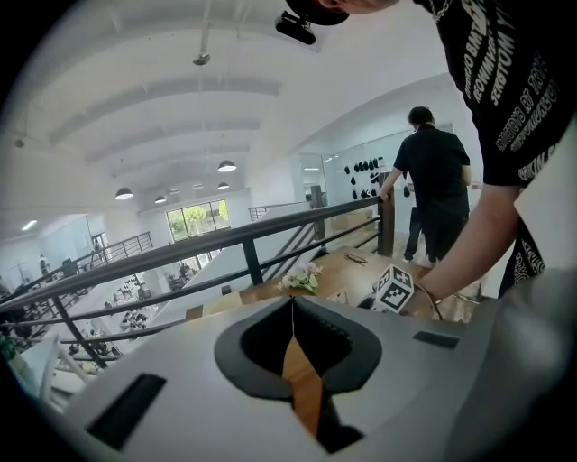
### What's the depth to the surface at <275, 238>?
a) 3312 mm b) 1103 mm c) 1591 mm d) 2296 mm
d

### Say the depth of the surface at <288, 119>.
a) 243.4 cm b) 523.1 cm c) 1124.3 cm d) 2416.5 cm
a

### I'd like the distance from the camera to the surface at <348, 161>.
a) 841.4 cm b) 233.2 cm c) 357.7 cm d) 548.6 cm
c

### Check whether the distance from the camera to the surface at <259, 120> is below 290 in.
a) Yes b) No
a

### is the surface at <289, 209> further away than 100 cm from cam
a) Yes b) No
a

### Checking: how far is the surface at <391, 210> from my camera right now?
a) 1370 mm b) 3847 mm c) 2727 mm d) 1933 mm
a

